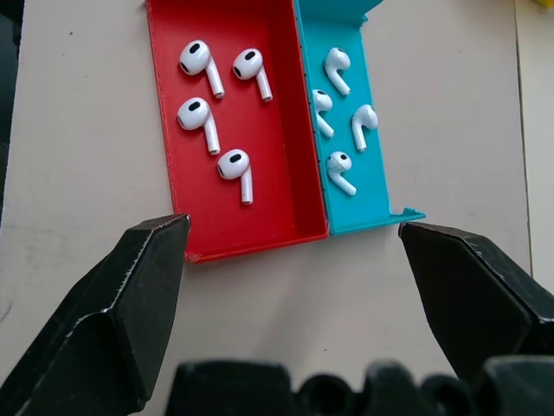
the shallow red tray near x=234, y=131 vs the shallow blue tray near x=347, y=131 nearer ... the shallow red tray
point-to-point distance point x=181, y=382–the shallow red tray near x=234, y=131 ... 164 millimeters
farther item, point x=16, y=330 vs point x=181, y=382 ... point x=16, y=330
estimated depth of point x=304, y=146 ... 192 millimeters
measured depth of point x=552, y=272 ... 298 millimeters
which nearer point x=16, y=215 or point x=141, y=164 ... point x=16, y=215
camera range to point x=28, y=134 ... 157 millimeters
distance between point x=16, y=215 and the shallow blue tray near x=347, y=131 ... 191 millimeters
